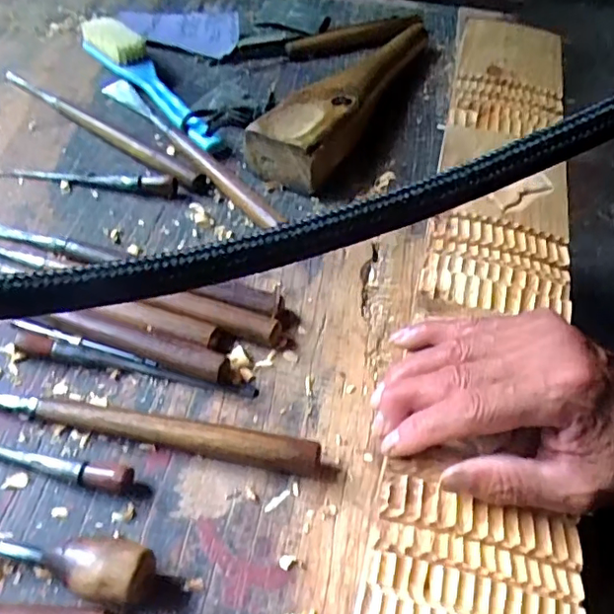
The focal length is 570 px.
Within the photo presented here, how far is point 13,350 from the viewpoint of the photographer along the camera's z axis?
360 millimetres

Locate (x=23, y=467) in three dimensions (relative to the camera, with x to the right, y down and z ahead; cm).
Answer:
(-15.7, 8.9, 31.4)

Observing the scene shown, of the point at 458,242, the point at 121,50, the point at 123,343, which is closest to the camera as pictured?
the point at 123,343

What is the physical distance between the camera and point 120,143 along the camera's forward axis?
1.599 feet

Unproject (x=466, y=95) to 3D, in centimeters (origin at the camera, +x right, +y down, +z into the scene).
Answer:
(14.7, -19.5, 52.4)

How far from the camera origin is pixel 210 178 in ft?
1.523

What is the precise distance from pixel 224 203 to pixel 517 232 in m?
0.224

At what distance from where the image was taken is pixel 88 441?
1.071 feet

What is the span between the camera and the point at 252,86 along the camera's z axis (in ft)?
1.869

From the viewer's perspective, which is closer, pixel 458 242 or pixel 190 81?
pixel 458 242

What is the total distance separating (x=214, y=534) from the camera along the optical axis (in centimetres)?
29.6

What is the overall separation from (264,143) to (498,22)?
1.194 ft

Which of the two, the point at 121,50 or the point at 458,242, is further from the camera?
the point at 121,50

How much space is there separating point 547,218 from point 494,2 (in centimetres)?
217.5

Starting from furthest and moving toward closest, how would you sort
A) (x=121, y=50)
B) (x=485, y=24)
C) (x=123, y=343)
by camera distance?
1. (x=485, y=24)
2. (x=121, y=50)
3. (x=123, y=343)

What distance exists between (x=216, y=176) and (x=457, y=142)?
0.200 meters

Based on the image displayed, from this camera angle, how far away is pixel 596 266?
109.0 cm

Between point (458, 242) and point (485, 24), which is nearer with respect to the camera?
point (458, 242)

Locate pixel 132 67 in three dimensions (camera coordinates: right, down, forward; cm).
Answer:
(-16.5, -22.7, 54.0)

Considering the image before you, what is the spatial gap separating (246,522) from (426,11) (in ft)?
2.060

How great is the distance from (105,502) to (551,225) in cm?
34.8

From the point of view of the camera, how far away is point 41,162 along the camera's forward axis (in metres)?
0.476

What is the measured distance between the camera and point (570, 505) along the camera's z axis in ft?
0.862
